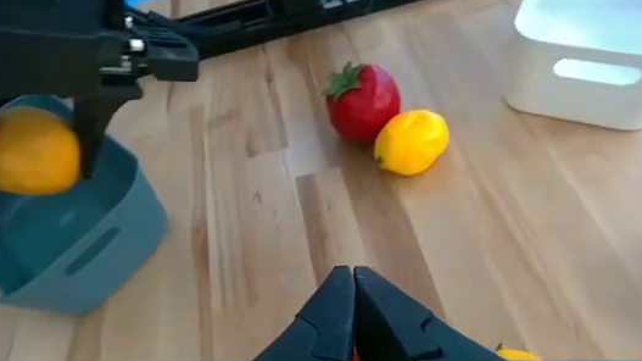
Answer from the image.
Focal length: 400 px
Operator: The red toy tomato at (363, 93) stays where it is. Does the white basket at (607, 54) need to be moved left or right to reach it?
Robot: left
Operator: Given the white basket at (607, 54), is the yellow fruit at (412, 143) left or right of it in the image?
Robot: left
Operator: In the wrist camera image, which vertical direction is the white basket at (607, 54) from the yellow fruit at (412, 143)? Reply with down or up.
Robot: up
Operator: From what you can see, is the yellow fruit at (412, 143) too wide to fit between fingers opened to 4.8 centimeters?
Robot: yes
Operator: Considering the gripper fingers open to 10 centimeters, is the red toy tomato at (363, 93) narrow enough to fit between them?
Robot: yes
